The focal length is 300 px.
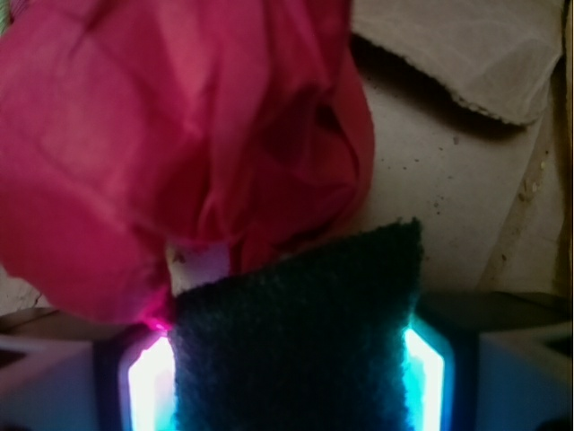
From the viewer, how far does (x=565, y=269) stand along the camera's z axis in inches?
2.50

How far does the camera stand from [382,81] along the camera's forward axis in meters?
0.066

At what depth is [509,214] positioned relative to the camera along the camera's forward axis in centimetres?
6.3

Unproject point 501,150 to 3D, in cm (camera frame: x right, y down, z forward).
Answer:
(5.2, -1.6, 6.3)

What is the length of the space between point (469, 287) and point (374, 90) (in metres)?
0.050

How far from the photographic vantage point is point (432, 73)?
0.178 feet

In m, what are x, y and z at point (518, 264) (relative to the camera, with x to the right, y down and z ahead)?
(0.056, 0.010, 0.064)

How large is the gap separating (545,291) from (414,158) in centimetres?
4.5

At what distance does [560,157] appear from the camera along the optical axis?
0.064 metres

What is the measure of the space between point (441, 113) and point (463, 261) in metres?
0.034

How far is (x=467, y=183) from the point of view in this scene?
6.3 centimetres

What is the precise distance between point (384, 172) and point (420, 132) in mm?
12

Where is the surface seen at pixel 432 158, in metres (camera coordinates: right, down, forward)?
(0.035, -0.013, 0.064)

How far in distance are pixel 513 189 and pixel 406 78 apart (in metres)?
0.035

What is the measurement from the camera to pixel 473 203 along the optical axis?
0.063m

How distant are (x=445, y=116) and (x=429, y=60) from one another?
0.59 inches

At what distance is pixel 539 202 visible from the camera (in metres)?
0.064

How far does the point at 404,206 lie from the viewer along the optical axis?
0.210ft
